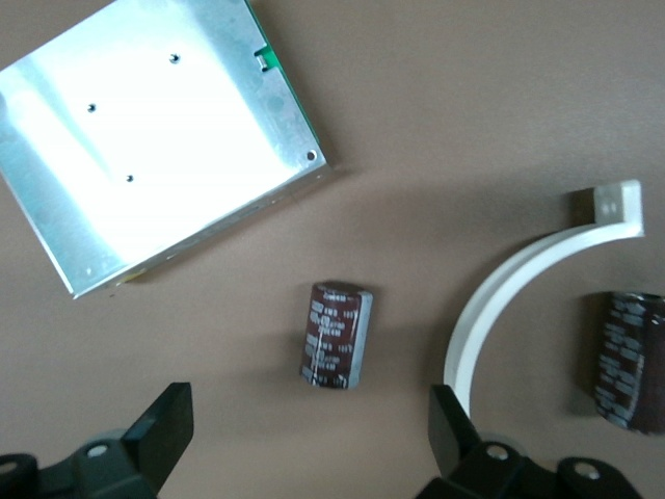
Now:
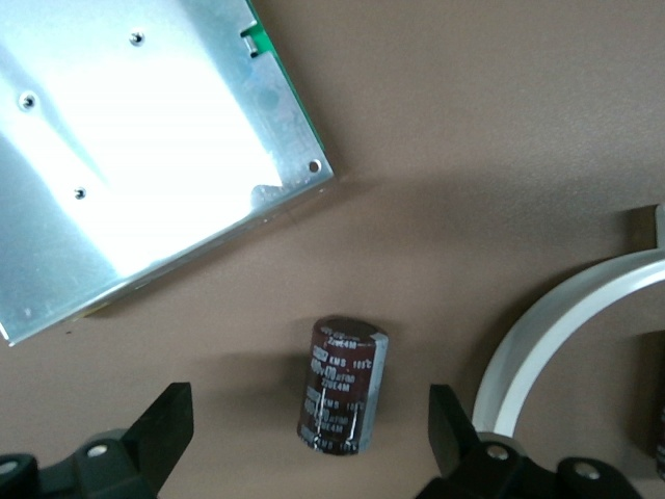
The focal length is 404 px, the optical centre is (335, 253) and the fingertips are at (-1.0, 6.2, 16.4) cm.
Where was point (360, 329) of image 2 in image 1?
[349, 288]
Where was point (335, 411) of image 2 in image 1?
[329, 352]
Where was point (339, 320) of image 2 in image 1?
[333, 283]
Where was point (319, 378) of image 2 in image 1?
[317, 326]
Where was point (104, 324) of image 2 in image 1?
[141, 289]
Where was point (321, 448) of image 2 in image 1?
[318, 383]
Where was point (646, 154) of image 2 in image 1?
[585, 146]
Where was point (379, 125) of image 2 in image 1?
[366, 123]
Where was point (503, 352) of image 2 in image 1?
[468, 311]
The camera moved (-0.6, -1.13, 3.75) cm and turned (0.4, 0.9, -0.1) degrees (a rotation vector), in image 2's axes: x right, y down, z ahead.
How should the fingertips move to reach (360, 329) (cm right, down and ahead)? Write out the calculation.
In image 1: (349, 288)
Lens distortion: small
With the camera's turn undone = (349, 288) rotated by (-0.4, -0.9, 0.1) degrees = (343, 291)
Disparity in y = 291 - 329 = -38 px
Pixels from centre = 291 - 253 = 38 px
Depth = (focal length · move down - pixels from centre · move ahead) / disparity = (404 · (-1.13) - 38 · 3.75) / (-38) = (-456.52 - 142.5) / (-38) = -599.02 / (-38) = 15.8 cm
Right of the camera = (x - centre x) · depth / focal length = (360 - 335) · 15.8 / 404 = 1.0 cm
Down from the camera = (y - centre y) · depth / focal length = (329 - 253) · 15.8 / 404 = 3.0 cm
From the fingertips = (right, down, depth) - fingertips = (1.0, 3.0, 15.8) - (-1.0, 6.2, 16.4) = (2.0, -3.2, -0.6) cm
If I closed now, would that point be between the fingertips? no
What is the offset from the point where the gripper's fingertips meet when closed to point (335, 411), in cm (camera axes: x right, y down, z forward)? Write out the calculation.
In image 1: (329, 352)
Lens distortion: small
With the camera's turn undone = (329, 352) rotated by (-0.4, -0.9, 0.1) degrees = (322, 355)
Disparity in y = 355 - 411 = -56 px
Pixels from centre = 355 - 253 = 102 px
Depth = (focal length · move down - pixels from centre · move ahead) / disparity = (404 · (-1.13) - 102 · 3.75) / (-56) = (-456.52 - 382.5) / (-56) = -839.02 / (-56) = 15.0 cm
Right of the camera = (x - centre x) · depth / focal length = (335 - 335) · 15.0 / 404 = 0.0 cm
Down from the camera = (y - centre y) · depth / focal length = (411 - 253) · 15.0 / 404 = 5.9 cm
From the fingertips = (right, down, depth) - fingertips = (0.0, 5.9, 15.0) - (-1.0, 6.2, 16.4) = (1.0, -0.3, -1.4) cm
If I closed now, would that point be between the fingertips? yes
